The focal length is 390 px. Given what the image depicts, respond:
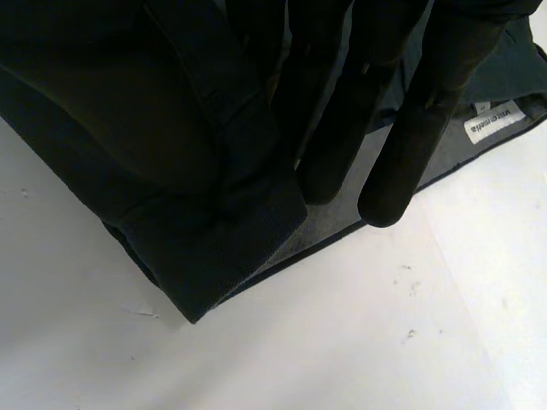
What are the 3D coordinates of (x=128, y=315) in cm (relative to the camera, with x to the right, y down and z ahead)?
(-4.9, 3.7, 12.9)

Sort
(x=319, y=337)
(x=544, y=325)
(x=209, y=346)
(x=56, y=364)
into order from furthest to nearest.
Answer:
(x=544, y=325), (x=319, y=337), (x=209, y=346), (x=56, y=364)

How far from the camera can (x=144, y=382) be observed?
0.126 m

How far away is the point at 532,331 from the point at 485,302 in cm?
5.3

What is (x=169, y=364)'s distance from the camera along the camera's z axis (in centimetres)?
13.2

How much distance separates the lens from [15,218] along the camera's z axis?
0.390 feet

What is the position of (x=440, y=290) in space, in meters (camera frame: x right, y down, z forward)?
(0.095, 0.049, 0.223)

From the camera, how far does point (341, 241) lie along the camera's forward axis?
0.191 m

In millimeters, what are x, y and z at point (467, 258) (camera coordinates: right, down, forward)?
(120, 33, 245)

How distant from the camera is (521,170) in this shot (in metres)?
0.317

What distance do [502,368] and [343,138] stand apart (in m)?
0.201

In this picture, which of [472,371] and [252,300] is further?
[472,371]

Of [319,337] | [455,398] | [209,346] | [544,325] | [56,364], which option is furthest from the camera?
[544,325]

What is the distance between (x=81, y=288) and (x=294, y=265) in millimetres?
86

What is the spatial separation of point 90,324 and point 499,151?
0.306 m

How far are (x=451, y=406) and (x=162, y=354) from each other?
0.523ft

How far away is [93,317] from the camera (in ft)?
0.405

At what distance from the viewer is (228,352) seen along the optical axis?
0.145 m

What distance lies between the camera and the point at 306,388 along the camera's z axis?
15.9 cm

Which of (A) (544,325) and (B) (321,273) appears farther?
(A) (544,325)

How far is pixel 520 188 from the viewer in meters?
0.309

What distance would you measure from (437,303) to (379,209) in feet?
0.410
